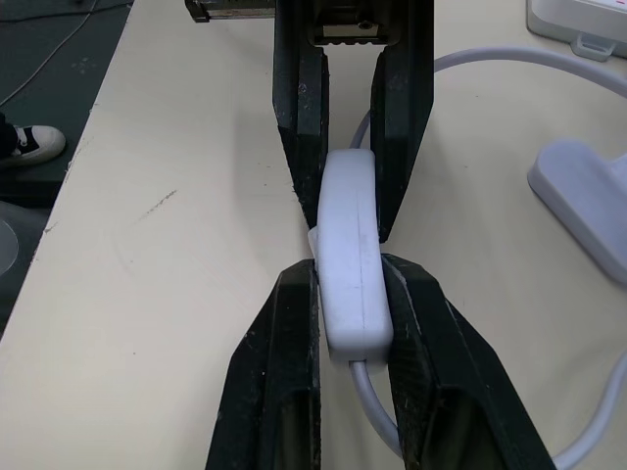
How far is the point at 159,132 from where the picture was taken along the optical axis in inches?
7.29

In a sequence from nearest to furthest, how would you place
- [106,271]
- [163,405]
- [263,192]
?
[163,405]
[106,271]
[263,192]

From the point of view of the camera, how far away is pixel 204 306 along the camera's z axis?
14.6 centimetres

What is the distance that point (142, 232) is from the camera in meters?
0.159

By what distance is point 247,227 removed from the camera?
0.164m

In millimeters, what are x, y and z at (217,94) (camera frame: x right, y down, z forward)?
(-48, -73, 201)

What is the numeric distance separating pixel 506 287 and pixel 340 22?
12.5cm

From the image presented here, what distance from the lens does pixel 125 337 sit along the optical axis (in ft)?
0.454

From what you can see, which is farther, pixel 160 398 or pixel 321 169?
pixel 160 398

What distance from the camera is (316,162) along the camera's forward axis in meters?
0.100

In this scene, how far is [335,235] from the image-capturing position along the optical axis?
0.285 ft

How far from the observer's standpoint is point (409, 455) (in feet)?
0.232

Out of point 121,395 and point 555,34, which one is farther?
point 555,34

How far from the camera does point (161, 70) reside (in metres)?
0.206

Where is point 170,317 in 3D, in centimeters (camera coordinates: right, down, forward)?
(-5.1, 3.1, 14.3)

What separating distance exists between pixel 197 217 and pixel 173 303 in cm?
3.8

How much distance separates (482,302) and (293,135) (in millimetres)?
110

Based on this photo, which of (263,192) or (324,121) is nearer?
(324,121)

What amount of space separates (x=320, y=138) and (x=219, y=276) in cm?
7.8

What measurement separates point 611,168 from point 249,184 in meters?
0.165

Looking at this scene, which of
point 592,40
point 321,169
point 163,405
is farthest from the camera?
point 592,40

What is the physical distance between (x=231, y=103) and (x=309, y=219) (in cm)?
11.7

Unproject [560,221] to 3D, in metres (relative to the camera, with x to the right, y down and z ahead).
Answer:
(0.123, -0.006, 0.186)
